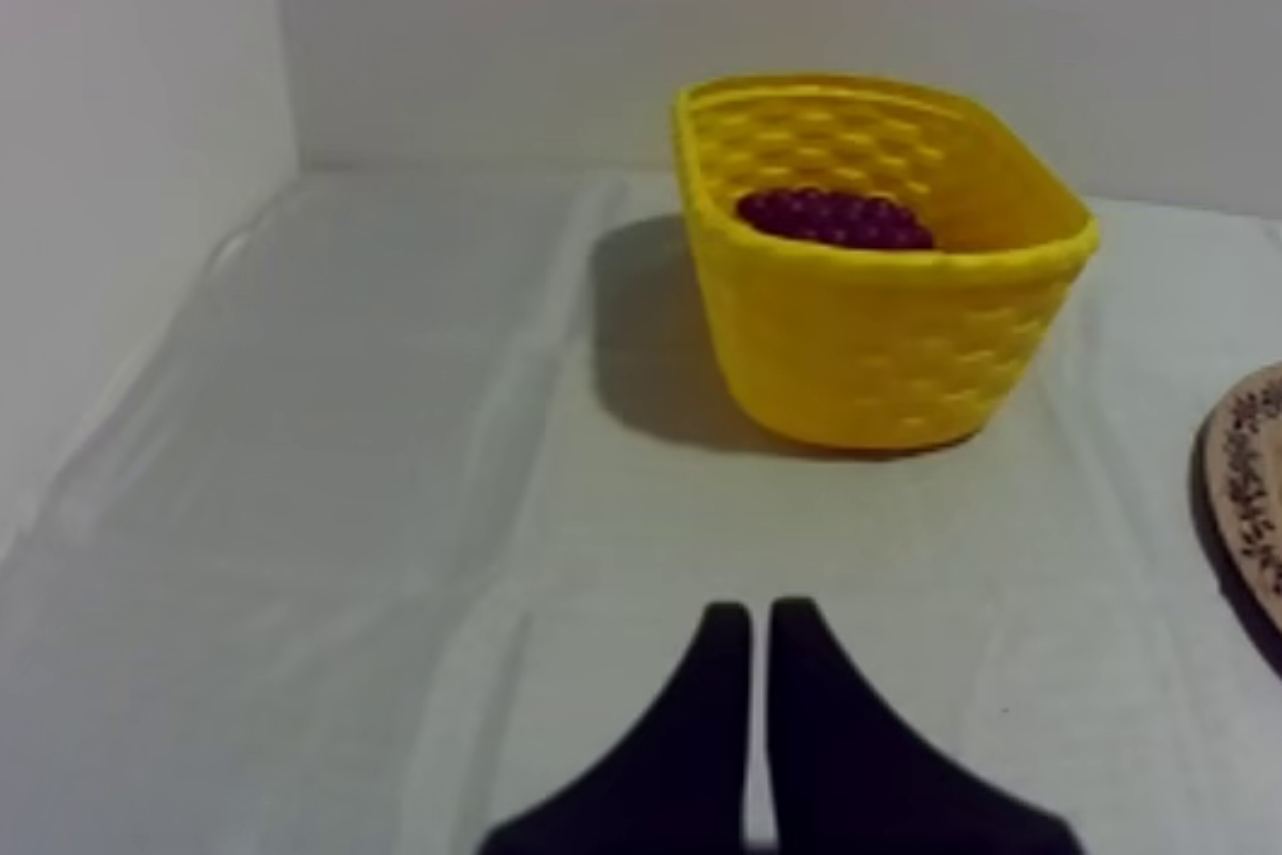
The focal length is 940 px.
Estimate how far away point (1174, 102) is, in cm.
63.9
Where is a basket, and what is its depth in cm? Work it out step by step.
Pixel: (877, 341)
Edge pixels: (696, 262), (1085, 262)
Size in pixels = 1085 - 696 = 389 px
True size ≈ 16.5 cm
Depth = focal length * true size / size in pixels = 940 * 16.5 / 389 = 39.9 cm
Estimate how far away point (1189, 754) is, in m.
0.289
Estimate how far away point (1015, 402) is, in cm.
45.4
